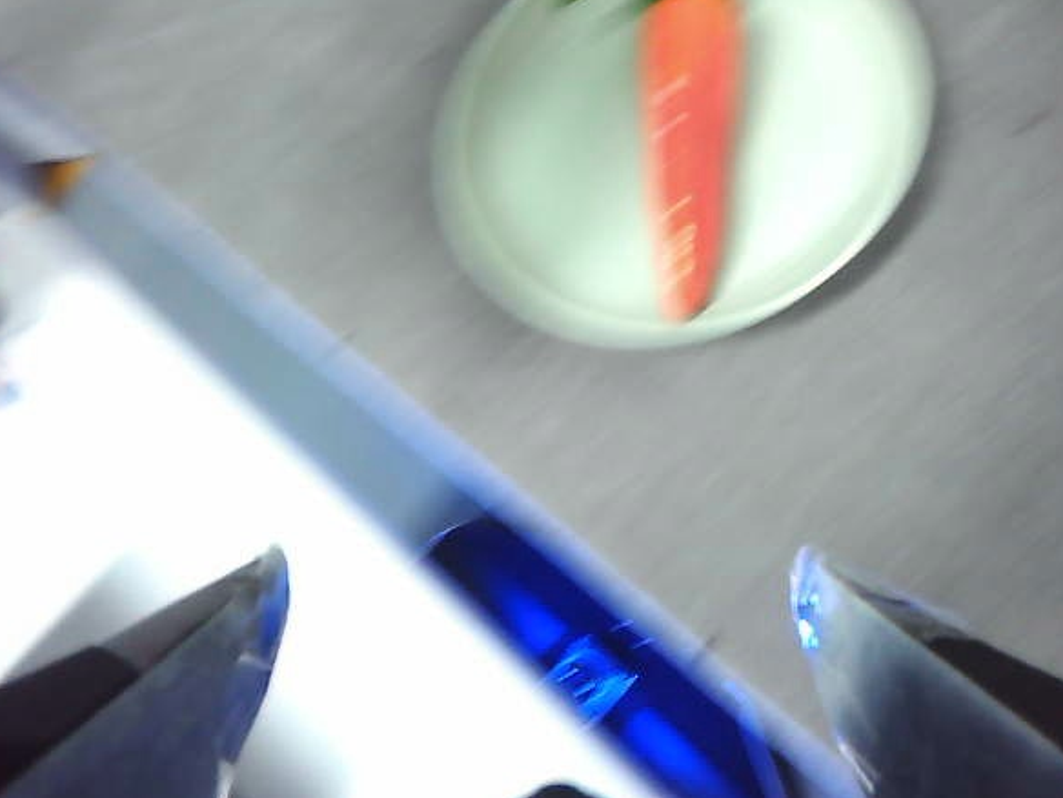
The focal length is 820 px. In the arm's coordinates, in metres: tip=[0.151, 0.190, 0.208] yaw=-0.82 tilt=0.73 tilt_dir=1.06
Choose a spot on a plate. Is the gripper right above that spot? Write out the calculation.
Plate: pixel (805, 177)
Going straight down, the gripper lands at: (674, 638)
Offset right in the picture ~ 0.063 m
Offset up in the picture ~ 0.186 m
Picture right, in the arm's axes = (cos(yaw), sin(yaw)) = (cos(-0.82), sin(-0.82)) = (0.682, -0.731)
Picture up, in the arm's axes = (-sin(yaw), cos(yaw)) = (0.731, 0.682)
Move = offset right * picture right + offset up * picture up = 0.063 * (0.682, -0.731) + 0.186 * (0.731, 0.682) = (0.179, 0.081) m
Target = tip + move = (0.151, 0.190) + (0.179, 0.081) = (0.330, 0.271) m
Distance to move = sqrt(0.179**2 + 0.081**2) = 0.196 m
Lined up (within 0.02 m)? 0.196 >= 0.02, so no
